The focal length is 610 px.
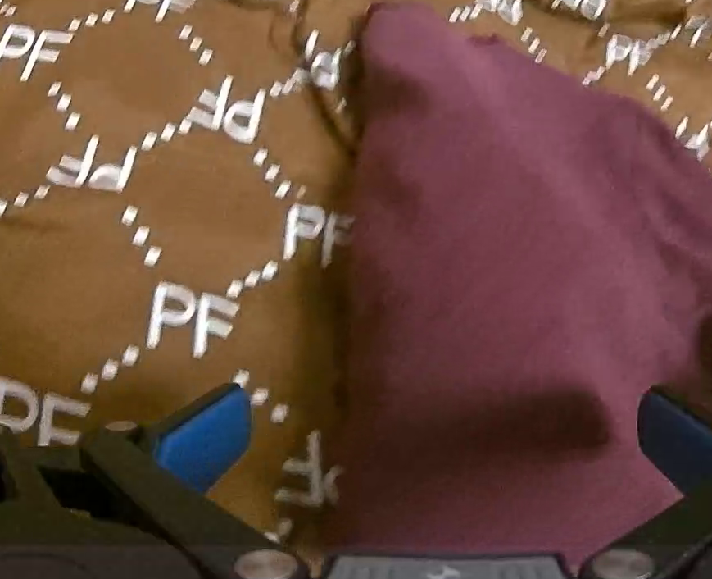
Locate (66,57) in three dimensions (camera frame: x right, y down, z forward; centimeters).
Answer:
(-13.1, -9.7, 23.3)

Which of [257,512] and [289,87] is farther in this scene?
[289,87]

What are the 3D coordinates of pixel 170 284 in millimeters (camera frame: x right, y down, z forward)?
(-69, -1, 218)

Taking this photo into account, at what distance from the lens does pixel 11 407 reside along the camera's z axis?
0.554 feet

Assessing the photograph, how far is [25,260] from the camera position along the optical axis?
193 mm

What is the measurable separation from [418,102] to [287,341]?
0.362 ft

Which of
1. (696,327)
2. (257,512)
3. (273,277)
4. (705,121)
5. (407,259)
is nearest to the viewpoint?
(257,512)

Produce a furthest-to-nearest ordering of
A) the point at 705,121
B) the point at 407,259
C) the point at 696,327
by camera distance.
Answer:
the point at 705,121 → the point at 696,327 → the point at 407,259

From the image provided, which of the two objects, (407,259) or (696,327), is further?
(696,327)

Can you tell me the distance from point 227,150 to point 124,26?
8.3 centimetres

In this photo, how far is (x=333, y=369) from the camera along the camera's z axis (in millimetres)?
228

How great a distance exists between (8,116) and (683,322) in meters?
0.32

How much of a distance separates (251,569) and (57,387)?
145 millimetres

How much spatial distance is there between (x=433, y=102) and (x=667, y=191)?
0.483ft

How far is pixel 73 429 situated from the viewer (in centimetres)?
17.7

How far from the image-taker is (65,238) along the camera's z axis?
0.20m

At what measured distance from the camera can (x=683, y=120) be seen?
0.36 meters

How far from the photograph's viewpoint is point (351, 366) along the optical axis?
0.21 meters

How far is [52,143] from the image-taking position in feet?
0.71

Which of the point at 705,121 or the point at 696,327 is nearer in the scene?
the point at 696,327

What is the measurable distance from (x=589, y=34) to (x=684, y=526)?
1.287ft

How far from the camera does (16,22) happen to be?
228mm

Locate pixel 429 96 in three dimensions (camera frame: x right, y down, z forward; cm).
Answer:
(2.9, -8.0, 24.1)
